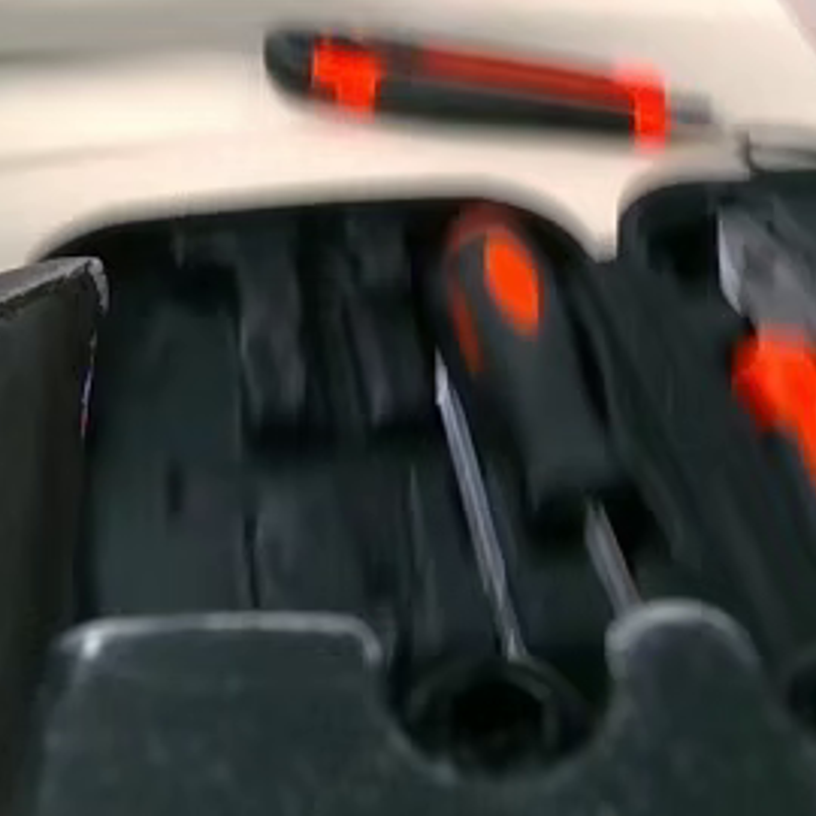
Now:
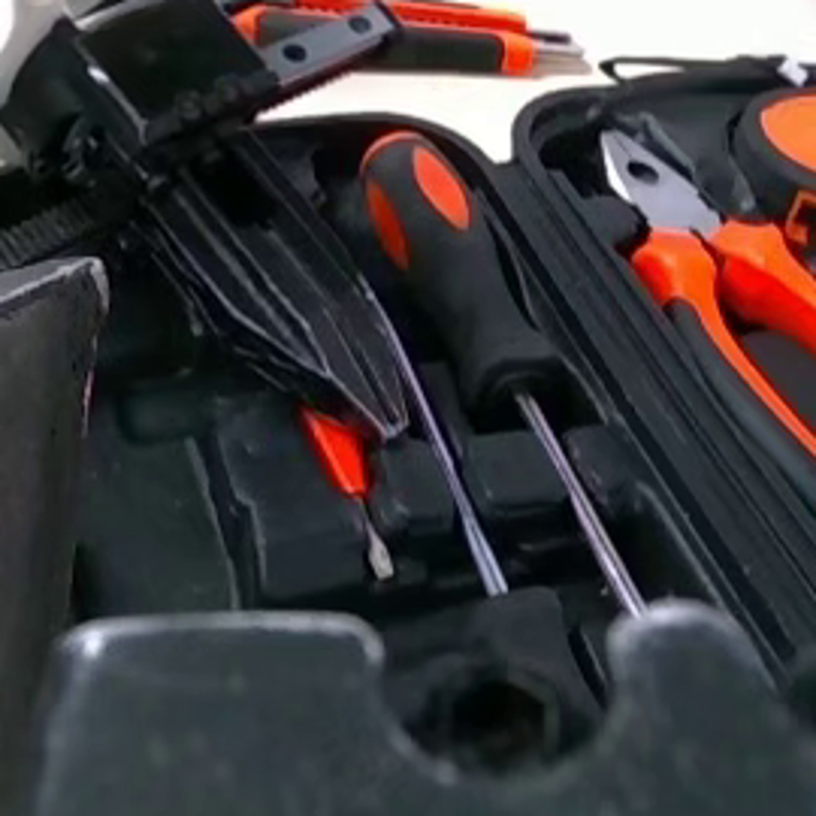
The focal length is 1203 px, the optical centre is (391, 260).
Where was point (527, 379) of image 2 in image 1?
[597, 490]
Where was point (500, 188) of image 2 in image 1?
[600, 282]
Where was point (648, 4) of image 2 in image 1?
[802, 79]
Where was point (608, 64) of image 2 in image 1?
[745, 149]
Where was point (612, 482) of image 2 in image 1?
hidden
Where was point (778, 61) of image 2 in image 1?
out of view
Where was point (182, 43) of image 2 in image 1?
moved
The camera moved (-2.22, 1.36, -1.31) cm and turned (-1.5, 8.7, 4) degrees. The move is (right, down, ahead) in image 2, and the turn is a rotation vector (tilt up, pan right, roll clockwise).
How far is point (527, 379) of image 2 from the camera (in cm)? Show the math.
Match in image 1: (597, 490)
Lens distortion: small
Corrected for the turn = (597, 490) rotated by (1.5, -8.7, -4) degrees = (426, 446)
Shift in x = 426 - 527 = -101 px
Pixels from centre = 426 - 391 = 35 px
Depth = (focal length × move right - pixels from centre × move ahead) / shift = (1203 × (-2.22) - 35 × (-1.31)) / (-101) = (-2670.66 - (-45.85)) / (-101) = -2624.81 / (-101) = 26.0 cm
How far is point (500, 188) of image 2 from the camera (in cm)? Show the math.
Match in image 1: (600, 282)
Lens distortion: small
Corrected for the turn = (600, 282) rotated by (1.5, -8.7, -4) degrees = (415, 242)
Shift in x = 415 - 500 = -85 px
Pixels from centre = 415 - 391 = 24 px
Depth = (focal length × move right - pixels from centre × move ahead) / shift = (1203 × (-2.22) - 24 × (-1.31)) / (-85) = (-2670.66 - (-31.44)) / (-85) = -2639.22 / (-85) = 31.0 cm
